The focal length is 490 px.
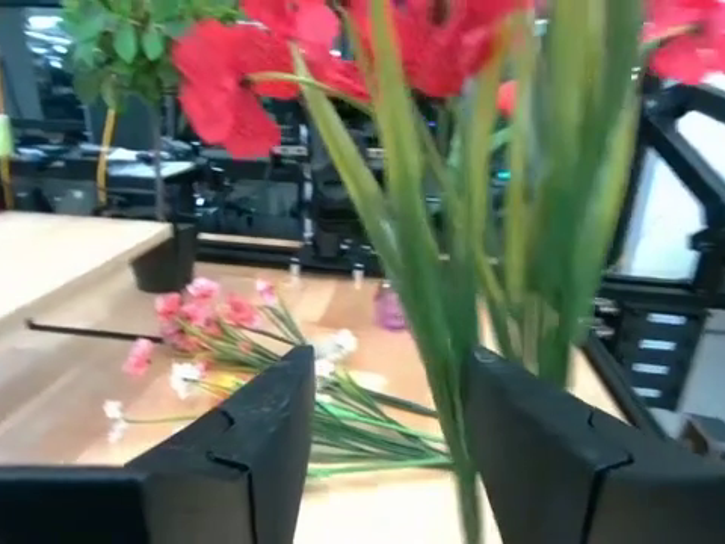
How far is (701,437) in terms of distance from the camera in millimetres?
382

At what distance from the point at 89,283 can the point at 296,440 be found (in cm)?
35.5

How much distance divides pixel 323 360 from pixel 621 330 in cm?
53.3

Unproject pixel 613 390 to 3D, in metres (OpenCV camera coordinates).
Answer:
(0.274, 0.130, 0.547)

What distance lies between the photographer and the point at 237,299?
0.56 m

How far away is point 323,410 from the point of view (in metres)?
0.43

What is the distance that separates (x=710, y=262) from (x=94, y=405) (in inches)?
33.96

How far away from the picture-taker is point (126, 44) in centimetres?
51.5

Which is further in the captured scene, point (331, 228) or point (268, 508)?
point (331, 228)

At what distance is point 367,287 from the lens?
2.572ft

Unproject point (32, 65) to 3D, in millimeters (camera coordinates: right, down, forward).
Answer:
(-2464, -1540, 3483)

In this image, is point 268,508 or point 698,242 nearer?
point 268,508

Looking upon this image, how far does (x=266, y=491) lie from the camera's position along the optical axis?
0.194 ft

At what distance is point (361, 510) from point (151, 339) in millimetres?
348

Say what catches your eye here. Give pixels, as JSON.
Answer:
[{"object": "green stems", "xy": [456, 325]}]

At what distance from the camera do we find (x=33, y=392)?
1.467ft

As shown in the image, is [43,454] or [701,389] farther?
[701,389]

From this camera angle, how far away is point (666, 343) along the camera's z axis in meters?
0.79
